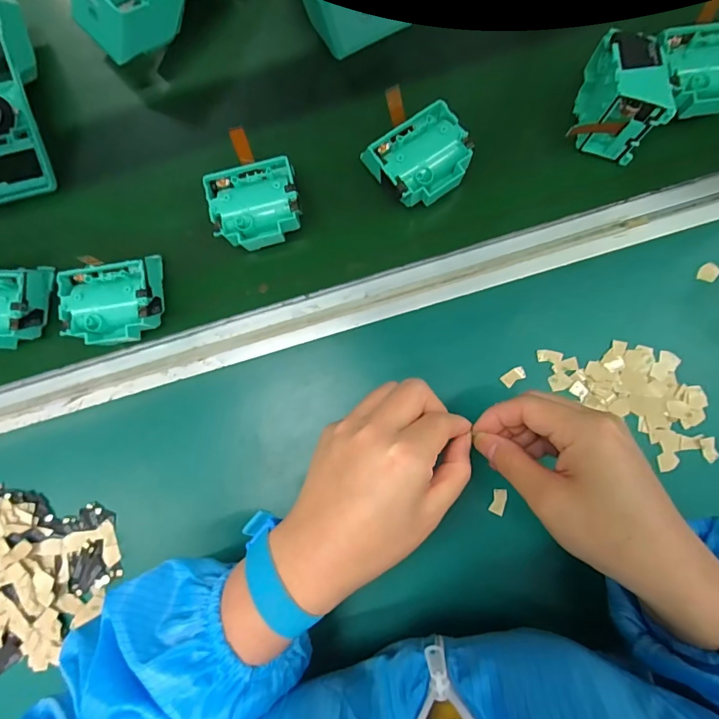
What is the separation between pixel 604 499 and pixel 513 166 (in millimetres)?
298

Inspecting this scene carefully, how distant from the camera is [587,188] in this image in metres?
0.395

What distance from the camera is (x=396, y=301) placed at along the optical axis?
386 millimetres

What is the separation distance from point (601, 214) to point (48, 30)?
570mm

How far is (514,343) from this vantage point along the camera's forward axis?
0.374 m

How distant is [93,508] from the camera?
384 millimetres

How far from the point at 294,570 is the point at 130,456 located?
0.223 m

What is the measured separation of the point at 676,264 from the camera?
37.1cm

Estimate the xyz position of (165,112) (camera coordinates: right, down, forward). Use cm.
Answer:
(-18.7, -23.8, 43.0)

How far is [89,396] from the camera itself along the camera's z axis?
1.303ft

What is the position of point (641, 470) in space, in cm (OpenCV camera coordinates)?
(14.8, 5.8, 23.4)

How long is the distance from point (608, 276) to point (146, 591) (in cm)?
41.5

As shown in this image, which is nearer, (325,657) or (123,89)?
(325,657)

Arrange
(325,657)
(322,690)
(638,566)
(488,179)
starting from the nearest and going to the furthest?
1. (638,566)
2. (322,690)
3. (325,657)
4. (488,179)

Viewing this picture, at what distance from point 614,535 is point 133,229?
446 mm

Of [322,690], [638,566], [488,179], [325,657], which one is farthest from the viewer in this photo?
[488,179]

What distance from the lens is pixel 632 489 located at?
0.753ft

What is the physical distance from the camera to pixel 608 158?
15.24 inches

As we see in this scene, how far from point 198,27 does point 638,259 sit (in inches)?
18.30

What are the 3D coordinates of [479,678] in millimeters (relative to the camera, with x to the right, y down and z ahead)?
(64, 171, 238)

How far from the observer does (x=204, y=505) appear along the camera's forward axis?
15.03 inches

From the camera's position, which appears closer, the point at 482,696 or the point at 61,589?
the point at 482,696
